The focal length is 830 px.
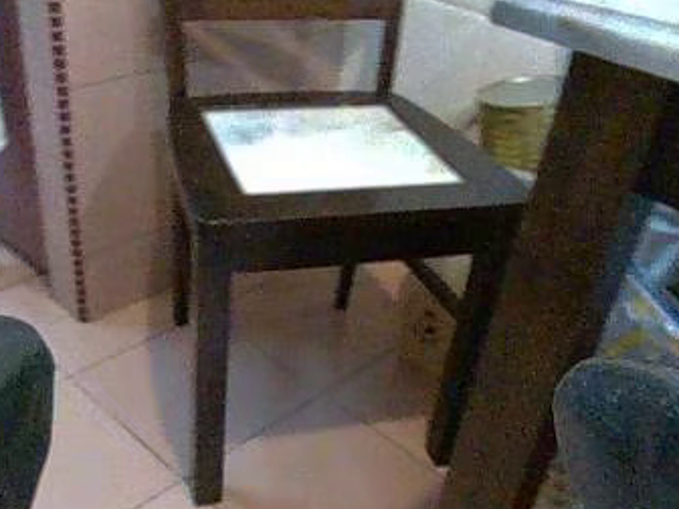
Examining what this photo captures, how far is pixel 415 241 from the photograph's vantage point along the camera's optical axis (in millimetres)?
900

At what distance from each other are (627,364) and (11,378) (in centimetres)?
7.0

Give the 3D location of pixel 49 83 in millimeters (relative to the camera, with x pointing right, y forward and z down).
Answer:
(-391, 1096, -229)

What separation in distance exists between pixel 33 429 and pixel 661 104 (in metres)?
0.455

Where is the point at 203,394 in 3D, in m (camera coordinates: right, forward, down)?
(-0.157, 0.926, 0.162)

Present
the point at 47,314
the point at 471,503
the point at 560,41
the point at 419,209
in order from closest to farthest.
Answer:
the point at 560,41 < the point at 471,503 < the point at 419,209 < the point at 47,314

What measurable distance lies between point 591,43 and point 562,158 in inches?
3.36

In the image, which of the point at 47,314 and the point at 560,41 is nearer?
the point at 560,41

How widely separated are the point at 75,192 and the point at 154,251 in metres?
0.193

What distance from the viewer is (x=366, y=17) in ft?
3.775

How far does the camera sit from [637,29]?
17.87 inches

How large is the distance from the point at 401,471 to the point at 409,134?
0.442m

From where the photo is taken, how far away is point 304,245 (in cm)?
87.1

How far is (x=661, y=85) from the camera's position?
474 mm

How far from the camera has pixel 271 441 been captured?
111.0cm

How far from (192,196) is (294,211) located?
0.365 feet

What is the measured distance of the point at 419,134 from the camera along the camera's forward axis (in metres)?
1.049

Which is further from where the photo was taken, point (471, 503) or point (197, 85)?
point (197, 85)

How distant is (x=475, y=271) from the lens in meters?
0.966

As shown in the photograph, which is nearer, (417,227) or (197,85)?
(417,227)

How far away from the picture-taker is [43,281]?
53.11 inches

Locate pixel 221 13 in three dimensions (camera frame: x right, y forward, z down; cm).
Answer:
(-15.5, 108.0, -31.1)

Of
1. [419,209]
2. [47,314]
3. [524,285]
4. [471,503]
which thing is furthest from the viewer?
[47,314]
